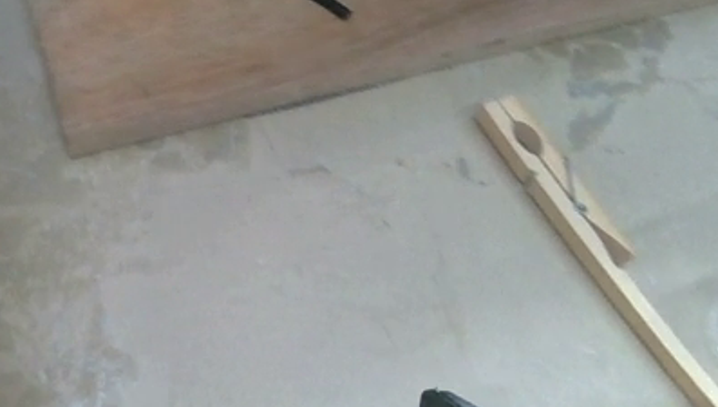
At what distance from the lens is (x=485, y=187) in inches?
14.25

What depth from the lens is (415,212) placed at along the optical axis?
0.350 metres

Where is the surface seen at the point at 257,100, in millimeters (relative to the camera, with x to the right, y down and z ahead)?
(-46, -46, 350)

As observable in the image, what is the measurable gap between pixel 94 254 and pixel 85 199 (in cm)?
2.6

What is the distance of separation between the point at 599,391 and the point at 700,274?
74mm

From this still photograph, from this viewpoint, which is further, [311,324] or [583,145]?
[583,145]

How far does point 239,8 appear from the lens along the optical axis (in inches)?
14.42

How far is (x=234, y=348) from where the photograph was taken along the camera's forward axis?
0.306 metres

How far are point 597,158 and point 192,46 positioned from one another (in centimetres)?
19.0

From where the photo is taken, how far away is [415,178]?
0.357 metres

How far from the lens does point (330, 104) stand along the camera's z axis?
1.203ft

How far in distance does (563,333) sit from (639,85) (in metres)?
0.135

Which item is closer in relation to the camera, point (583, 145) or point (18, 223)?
point (18, 223)

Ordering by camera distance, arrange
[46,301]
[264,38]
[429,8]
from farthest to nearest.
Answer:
[429,8] → [264,38] → [46,301]

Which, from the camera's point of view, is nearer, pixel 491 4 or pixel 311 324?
pixel 311 324

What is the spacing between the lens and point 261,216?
0.335 meters

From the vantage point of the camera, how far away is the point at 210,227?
32.8 cm

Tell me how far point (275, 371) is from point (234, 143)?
105 mm

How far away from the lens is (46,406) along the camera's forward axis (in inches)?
11.07

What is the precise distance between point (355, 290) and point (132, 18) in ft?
0.523

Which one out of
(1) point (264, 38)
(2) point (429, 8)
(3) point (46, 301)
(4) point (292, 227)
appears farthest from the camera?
(2) point (429, 8)

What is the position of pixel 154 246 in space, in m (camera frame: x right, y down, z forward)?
(-0.086, 0.018, 0.319)

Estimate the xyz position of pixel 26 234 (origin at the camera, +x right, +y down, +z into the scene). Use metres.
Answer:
(-0.140, 0.012, 0.311)
